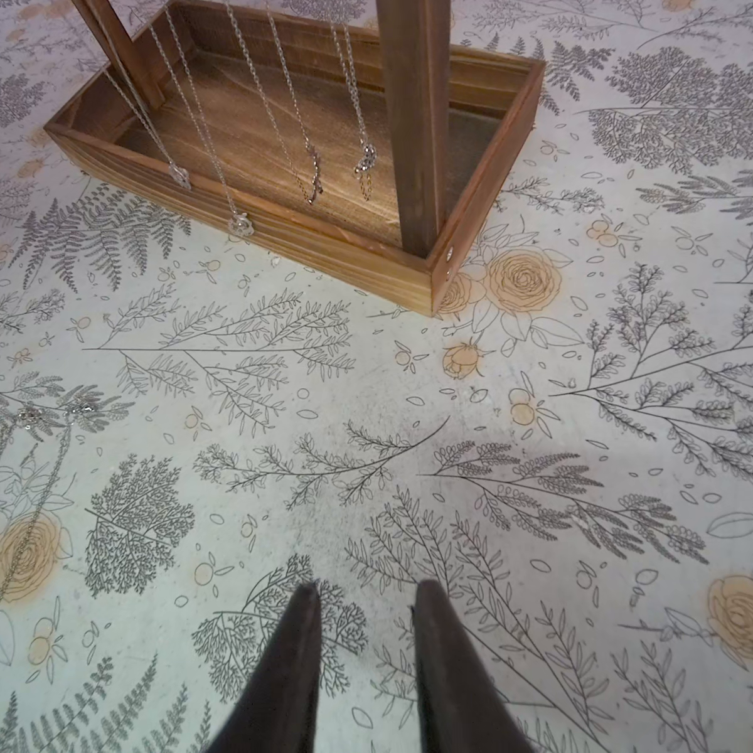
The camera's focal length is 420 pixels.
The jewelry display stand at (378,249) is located 6.1 inches from the end effector's fingertips.
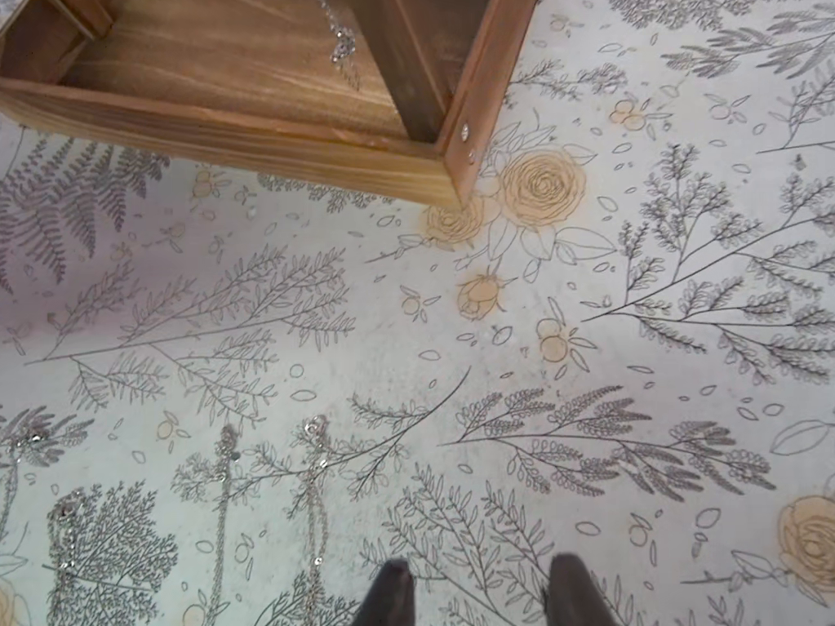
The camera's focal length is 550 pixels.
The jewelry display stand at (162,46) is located 13.0 inches from the end effector's fingertips.
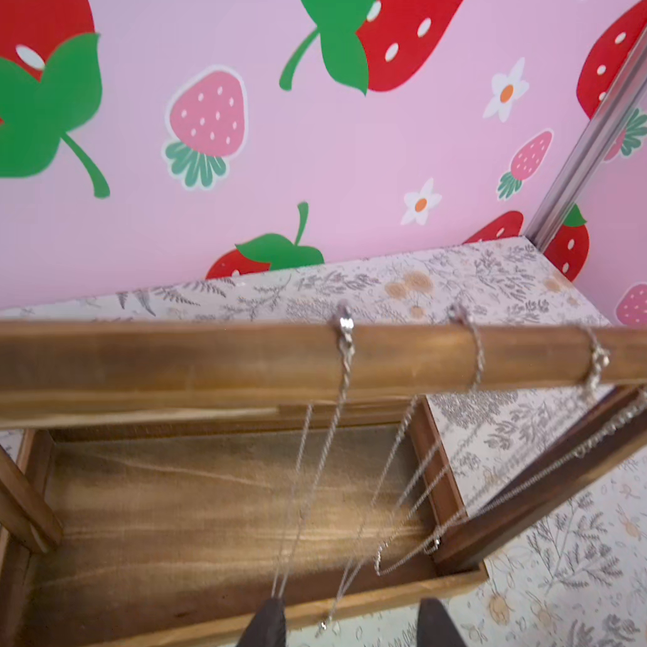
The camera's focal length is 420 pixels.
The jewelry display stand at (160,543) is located 9.4 inches from the end effector's fingertips.
